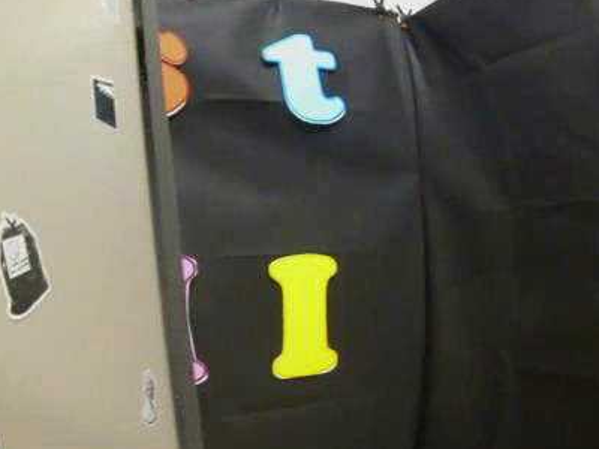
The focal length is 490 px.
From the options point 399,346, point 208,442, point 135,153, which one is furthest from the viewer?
point 399,346

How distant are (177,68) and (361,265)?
0.551m

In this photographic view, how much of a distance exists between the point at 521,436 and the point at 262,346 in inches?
20.41

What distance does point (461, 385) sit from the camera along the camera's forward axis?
85.5cm

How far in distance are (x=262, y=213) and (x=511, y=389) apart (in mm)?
582

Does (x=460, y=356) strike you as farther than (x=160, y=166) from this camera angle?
Yes

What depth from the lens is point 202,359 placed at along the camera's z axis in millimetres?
800

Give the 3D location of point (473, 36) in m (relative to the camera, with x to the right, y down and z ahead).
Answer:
(0.364, -0.423, 0.850)

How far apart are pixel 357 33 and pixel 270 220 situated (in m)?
0.543

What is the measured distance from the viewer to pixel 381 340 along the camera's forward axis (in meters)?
0.920

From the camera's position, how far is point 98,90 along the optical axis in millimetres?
275

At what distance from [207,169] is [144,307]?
57.0 centimetres

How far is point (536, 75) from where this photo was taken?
72.7 cm

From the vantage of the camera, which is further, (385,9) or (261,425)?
(385,9)

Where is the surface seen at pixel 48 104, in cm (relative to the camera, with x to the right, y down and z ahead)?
(-12.2, -7.3, 21.2)

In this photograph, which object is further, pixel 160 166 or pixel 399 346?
pixel 399 346

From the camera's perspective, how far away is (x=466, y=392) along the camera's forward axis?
2.765 feet

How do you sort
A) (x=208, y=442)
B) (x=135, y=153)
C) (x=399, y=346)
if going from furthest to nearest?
1. (x=399, y=346)
2. (x=208, y=442)
3. (x=135, y=153)

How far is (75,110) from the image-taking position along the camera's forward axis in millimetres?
241

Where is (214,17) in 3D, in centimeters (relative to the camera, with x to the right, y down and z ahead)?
(-14.8, -48.8, 89.7)

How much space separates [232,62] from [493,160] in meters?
0.533

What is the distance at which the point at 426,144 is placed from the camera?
3.245ft

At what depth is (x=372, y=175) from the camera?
95.8 centimetres
